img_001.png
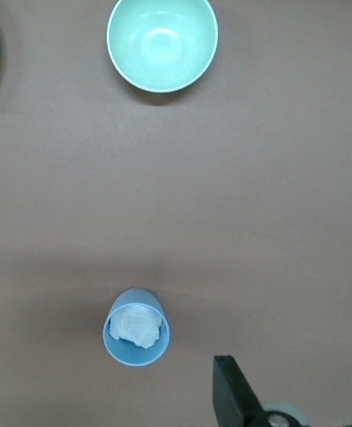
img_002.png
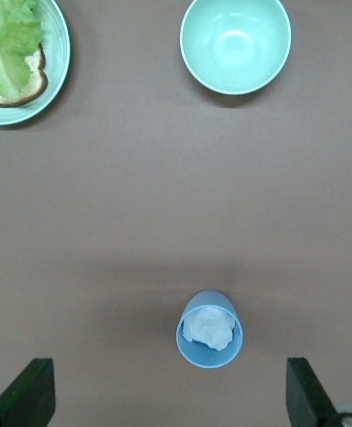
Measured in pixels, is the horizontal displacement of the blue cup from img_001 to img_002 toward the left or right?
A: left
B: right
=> B
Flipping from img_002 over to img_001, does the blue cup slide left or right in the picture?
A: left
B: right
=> A
